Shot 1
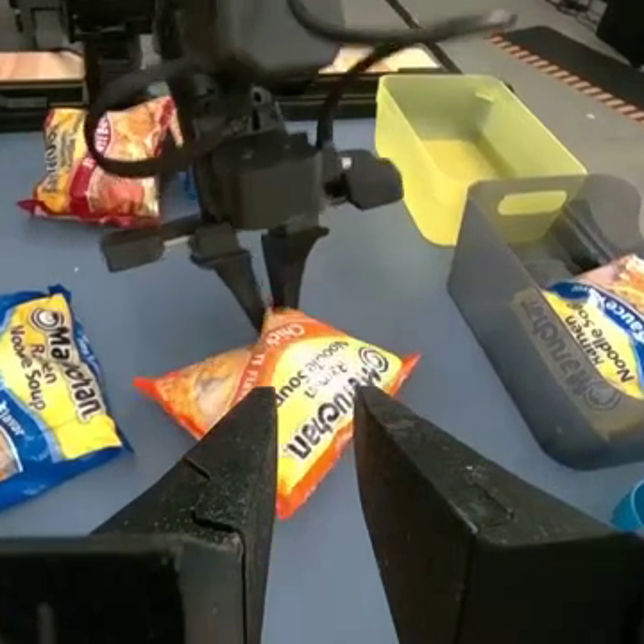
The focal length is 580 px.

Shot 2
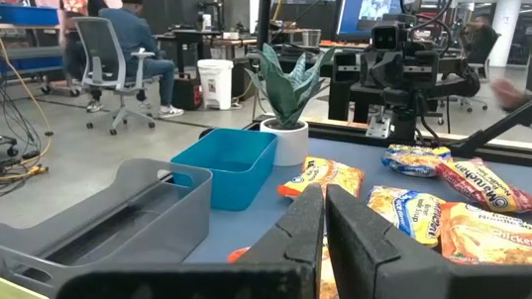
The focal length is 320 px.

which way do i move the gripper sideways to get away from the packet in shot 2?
Left

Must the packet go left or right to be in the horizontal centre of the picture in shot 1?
Right

